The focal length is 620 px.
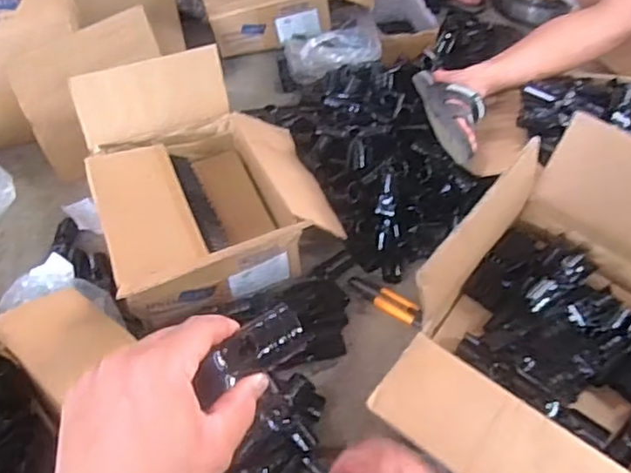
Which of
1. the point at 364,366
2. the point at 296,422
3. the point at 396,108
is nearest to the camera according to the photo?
the point at 296,422

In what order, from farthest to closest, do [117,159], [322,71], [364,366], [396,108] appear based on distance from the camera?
[322,71]
[396,108]
[117,159]
[364,366]

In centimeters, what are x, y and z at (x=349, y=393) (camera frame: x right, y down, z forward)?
(4.7, 22.1, 93.4)

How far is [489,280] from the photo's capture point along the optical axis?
960 mm

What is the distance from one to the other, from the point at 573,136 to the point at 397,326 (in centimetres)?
38.7

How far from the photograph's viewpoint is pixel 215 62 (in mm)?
1092

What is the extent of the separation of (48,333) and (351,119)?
634mm

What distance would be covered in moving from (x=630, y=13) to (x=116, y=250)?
39.49 inches

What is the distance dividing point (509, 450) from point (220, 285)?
17.57 inches

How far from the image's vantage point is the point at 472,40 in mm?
1459

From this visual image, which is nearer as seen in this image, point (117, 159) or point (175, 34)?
point (117, 159)

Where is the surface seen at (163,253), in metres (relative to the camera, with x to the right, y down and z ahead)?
(-0.228, 0.024, 0.924)

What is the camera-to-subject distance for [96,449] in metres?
0.323

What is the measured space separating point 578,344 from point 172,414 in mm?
706

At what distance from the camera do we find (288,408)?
87.7 centimetres

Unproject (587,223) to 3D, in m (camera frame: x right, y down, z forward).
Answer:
(0.405, -0.024, 0.960)

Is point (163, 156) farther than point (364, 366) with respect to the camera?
Yes

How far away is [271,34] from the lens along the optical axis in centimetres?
143.0

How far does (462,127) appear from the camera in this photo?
1.011 metres

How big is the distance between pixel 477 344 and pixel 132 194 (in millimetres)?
581

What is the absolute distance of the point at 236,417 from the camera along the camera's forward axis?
0.374 meters

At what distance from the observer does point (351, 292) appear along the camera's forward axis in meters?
1.032

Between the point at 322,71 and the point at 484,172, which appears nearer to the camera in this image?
the point at 484,172
